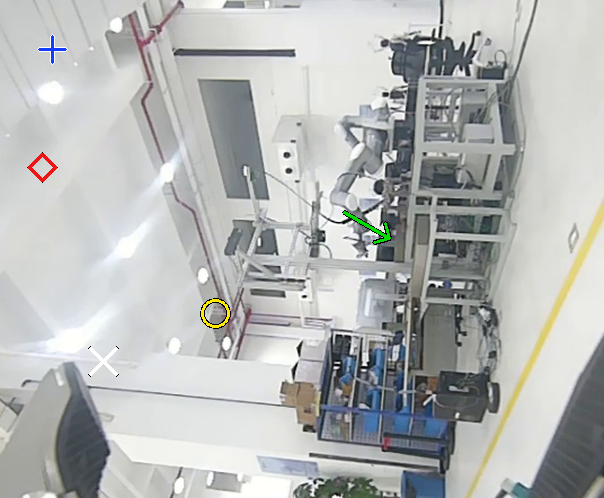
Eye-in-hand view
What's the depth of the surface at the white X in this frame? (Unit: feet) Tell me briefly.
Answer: Estimated at 21.4 feet.
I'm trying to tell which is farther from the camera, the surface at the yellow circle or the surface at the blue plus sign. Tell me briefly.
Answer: The surface at the yellow circle is deeper.
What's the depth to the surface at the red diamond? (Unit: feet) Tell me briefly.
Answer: I'd estimate 19.0 feet.
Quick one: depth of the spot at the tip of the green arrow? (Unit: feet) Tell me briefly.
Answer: I'd estimate 16.9 feet.
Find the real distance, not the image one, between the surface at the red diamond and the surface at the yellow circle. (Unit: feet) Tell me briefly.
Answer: Best guess: 12.6 feet.
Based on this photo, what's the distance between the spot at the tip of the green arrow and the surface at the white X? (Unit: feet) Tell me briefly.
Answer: I get 13.4 feet.
